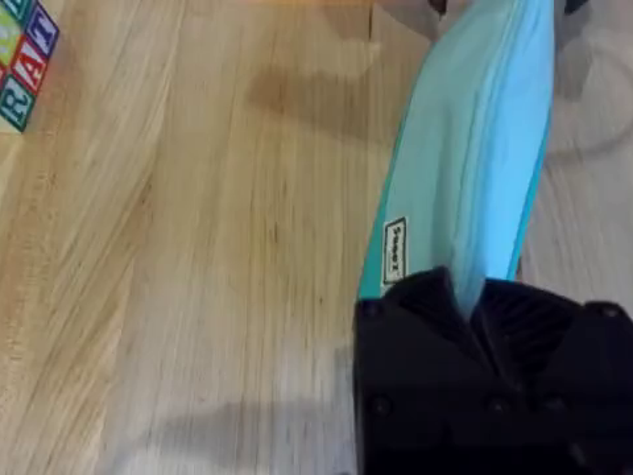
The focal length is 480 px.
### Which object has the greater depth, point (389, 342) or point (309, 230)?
Point (309, 230).

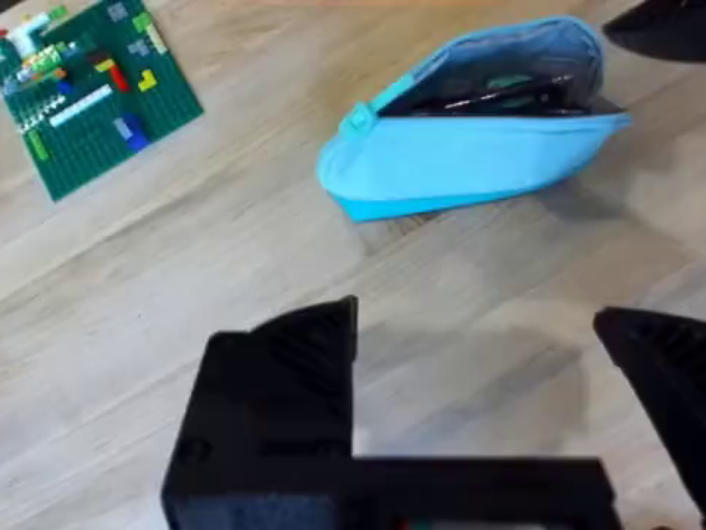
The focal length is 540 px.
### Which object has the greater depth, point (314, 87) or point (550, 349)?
Point (314, 87).

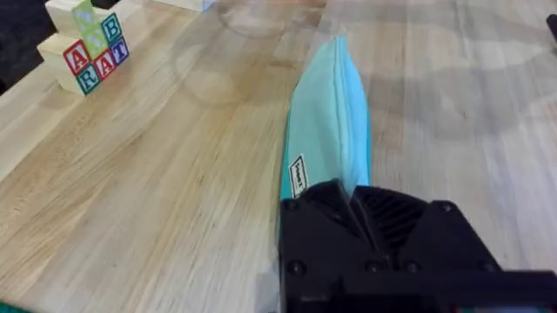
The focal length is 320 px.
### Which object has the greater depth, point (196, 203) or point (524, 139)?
Point (524, 139).

